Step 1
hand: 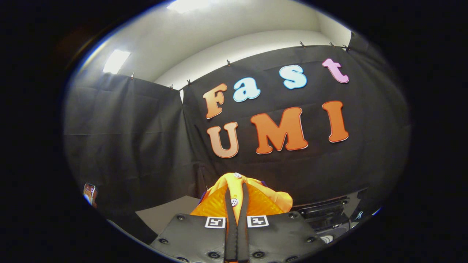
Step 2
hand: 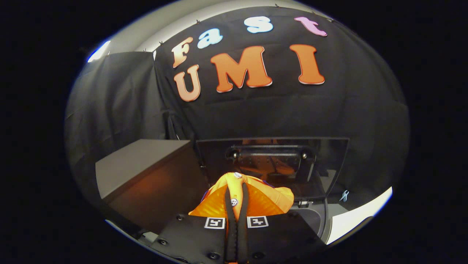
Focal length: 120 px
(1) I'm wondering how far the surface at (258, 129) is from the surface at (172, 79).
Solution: Looks like 99.9 centimetres.
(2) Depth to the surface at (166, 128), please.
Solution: About 112.7 centimetres from the camera.
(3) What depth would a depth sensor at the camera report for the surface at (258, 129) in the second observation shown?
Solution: I'd say 79.2 centimetres.
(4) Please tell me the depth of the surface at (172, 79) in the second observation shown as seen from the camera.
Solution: The camera is 93.8 centimetres from the surface at (172, 79) in the second observation shown.
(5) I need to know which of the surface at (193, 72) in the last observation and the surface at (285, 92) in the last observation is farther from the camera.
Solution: The surface at (193, 72) in the last observation is deeper.
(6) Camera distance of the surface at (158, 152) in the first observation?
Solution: Approximately 94.2 centimetres.
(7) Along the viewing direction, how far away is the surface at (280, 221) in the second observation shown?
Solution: The camera is 6.0 centimetres from the surface at (280, 221) in the second observation shown.
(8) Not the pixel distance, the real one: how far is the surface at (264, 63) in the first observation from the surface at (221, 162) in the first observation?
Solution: Somewhere around 115.3 centimetres.
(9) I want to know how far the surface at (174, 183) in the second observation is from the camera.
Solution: It's 27.1 centimetres away.
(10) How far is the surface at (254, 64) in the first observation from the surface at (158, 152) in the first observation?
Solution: Approximately 131.8 centimetres.
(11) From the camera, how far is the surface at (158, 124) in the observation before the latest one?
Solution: I'd say 101.0 centimetres.
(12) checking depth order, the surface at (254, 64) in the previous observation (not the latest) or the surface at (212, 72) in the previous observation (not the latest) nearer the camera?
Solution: The surface at (254, 64) in the previous observation (not the latest), I think.
